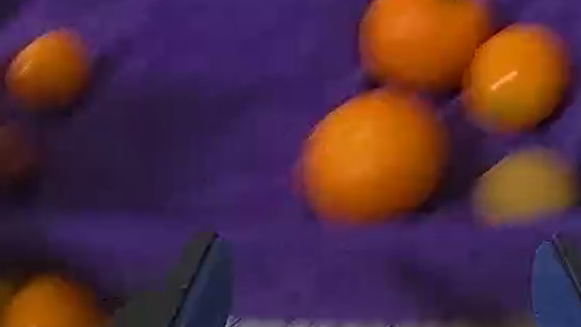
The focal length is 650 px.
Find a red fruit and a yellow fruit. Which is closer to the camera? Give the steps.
Red fruit: at (5, 152), depth: about 21.7 cm
Yellow fruit: at (526, 187), depth: about 17.6 cm
Comparison: 17.6 < 21.7
Closer to the camera: yellow fruit
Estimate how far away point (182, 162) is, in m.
0.23
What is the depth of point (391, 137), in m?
0.18
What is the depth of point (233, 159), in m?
0.23
